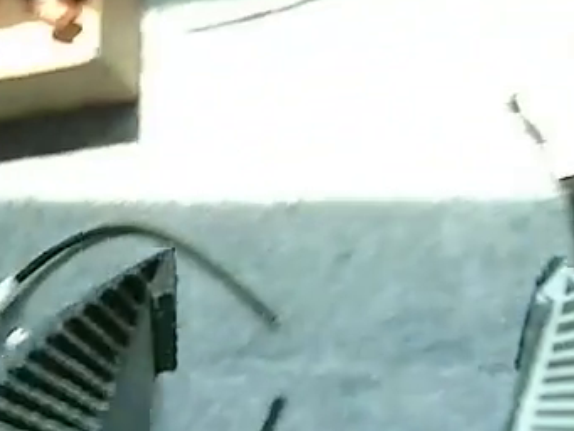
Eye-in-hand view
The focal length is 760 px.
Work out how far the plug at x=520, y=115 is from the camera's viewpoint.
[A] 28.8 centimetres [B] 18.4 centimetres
[A]
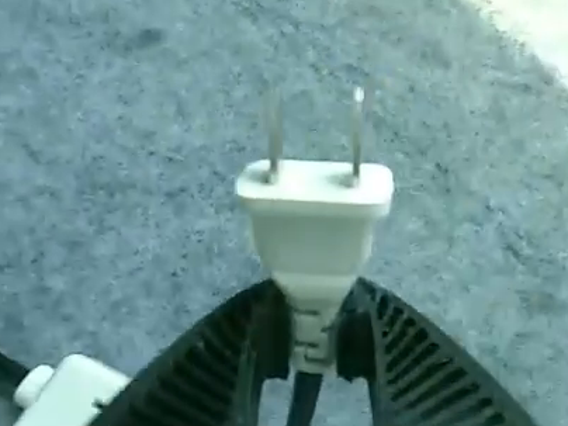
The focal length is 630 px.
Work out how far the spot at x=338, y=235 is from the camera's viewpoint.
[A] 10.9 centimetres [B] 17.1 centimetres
[A]
